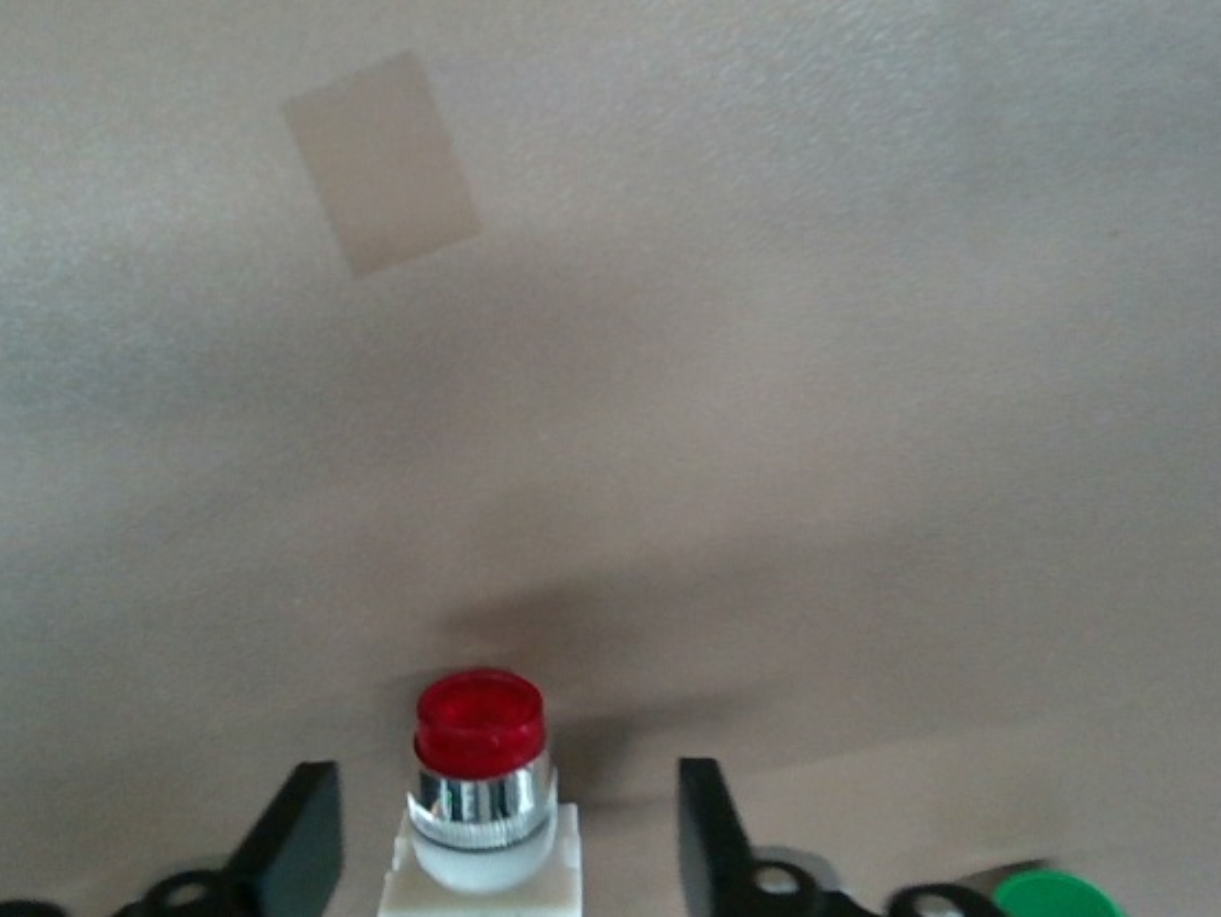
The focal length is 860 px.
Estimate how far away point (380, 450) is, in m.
0.152
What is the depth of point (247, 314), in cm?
14.4
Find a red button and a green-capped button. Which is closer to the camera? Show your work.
Red button: at (481, 730), depth: about 14.9 cm
Green-capped button: at (1065, 913), depth: about 17.2 cm
Comparison: 14.9 < 17.2
Closer to the camera: red button
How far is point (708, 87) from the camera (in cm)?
13.4
